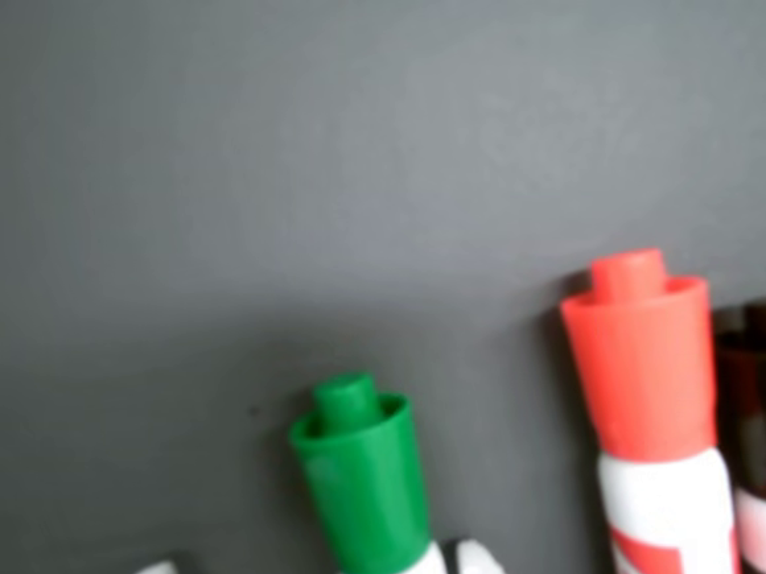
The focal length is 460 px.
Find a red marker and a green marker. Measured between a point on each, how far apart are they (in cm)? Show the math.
Red marker: at (638, 329), depth: about 6.7 cm
Green marker: at (353, 442), depth: about 6.9 cm
Gap across the image: about 4.5 cm
Depth gap = 6.9 - 6.7 = 0.2 cm
Total distance = sqrt(gap across the image^2 + depth gap^2) = sqrt(4.5^2 + 0.2^2) = 4.5 cm
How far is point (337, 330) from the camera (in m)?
0.087
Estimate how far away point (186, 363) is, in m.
0.090
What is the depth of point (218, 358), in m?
0.089
